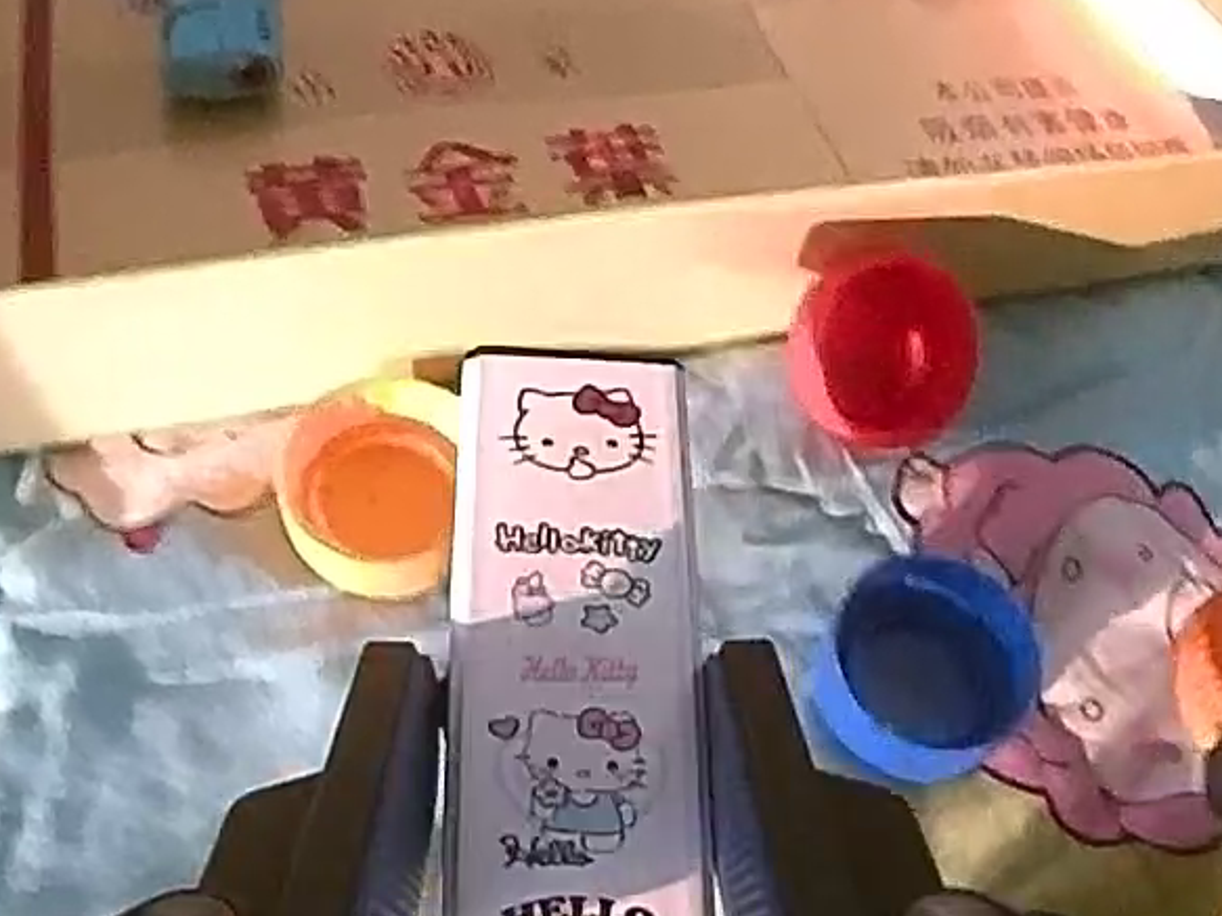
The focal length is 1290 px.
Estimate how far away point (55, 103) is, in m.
0.22
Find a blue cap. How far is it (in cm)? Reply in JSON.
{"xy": [931, 657], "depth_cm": 16.8}
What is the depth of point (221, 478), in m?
0.18
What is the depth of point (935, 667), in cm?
16.7
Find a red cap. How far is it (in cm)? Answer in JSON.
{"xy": [885, 344], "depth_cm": 19.6}
